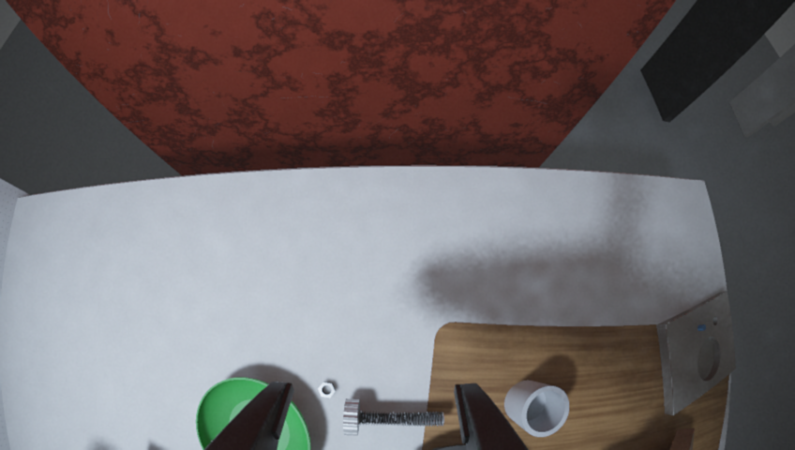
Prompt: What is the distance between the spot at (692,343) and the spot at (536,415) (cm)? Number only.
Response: 16

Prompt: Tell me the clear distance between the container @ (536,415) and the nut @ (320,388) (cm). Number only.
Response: 11

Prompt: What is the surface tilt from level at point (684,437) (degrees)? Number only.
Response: 90

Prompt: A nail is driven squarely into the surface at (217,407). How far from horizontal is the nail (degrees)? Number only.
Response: 55

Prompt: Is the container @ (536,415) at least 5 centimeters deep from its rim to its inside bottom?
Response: No

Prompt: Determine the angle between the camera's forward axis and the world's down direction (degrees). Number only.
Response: 17

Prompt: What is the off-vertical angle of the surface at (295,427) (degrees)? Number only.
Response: 62

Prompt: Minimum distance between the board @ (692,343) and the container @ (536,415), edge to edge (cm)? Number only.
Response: 12

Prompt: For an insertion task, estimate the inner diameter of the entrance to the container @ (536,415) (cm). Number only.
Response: 3

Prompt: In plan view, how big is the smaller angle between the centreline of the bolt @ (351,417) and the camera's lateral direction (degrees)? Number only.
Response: 2

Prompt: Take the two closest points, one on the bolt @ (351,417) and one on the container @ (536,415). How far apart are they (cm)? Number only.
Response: 4

